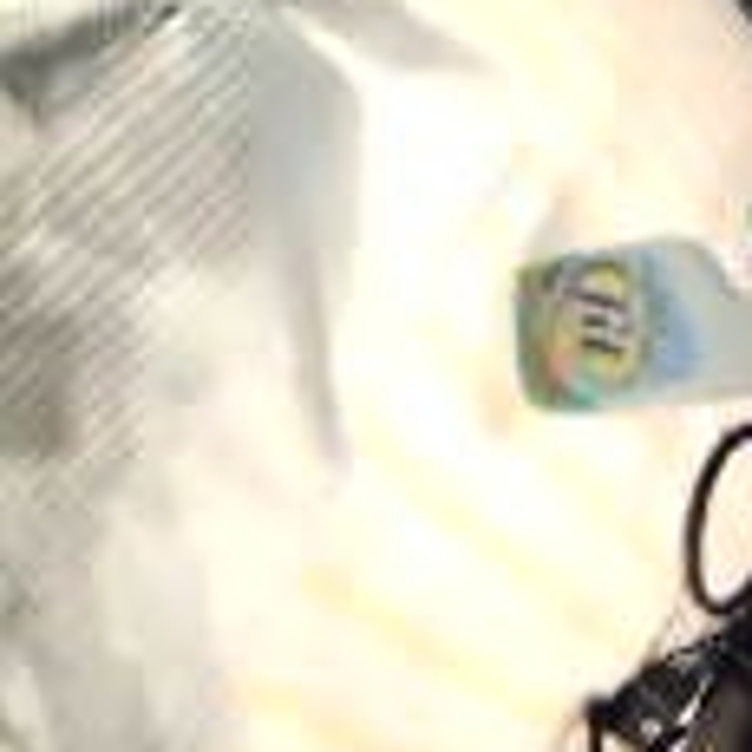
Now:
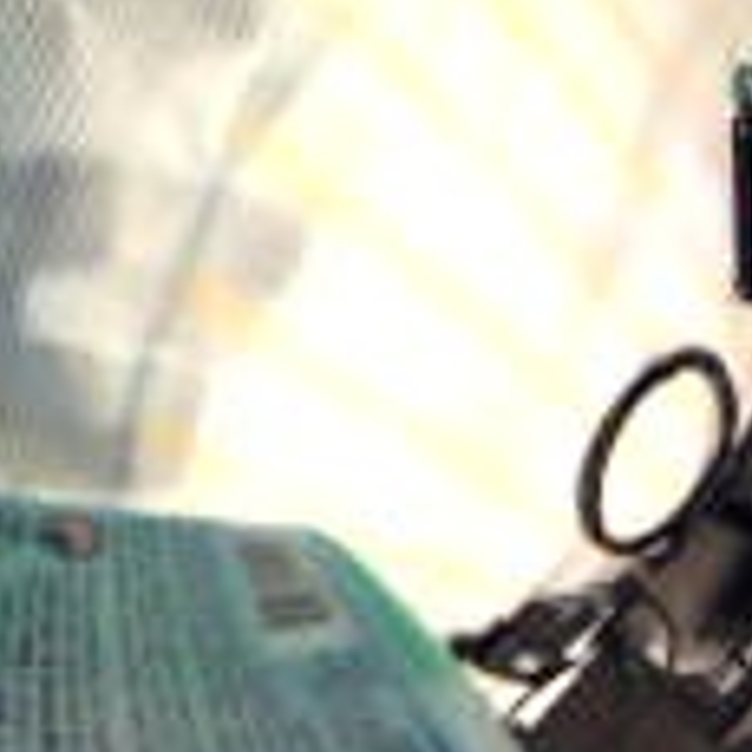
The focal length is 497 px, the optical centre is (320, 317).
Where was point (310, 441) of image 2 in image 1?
[505, 483]
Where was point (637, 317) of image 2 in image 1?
[712, 397]
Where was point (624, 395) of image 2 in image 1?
[709, 462]
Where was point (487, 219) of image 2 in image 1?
hidden
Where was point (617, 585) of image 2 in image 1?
[713, 650]
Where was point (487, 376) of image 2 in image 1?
[623, 434]
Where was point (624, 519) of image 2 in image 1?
[717, 579]
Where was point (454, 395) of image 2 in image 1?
[603, 449]
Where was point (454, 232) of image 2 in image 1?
hidden
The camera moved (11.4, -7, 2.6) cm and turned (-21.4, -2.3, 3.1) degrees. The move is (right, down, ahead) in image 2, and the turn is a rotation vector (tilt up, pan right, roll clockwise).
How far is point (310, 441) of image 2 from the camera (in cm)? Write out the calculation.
Match in image 1: (505, 483)
Lens distortion: too large to triangulate
Estimated depth: about 22.8 cm
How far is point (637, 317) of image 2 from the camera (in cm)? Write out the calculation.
Match in image 1: (712, 397)
Lens distortion: too large to triangulate
Estimated depth: about 25.9 cm
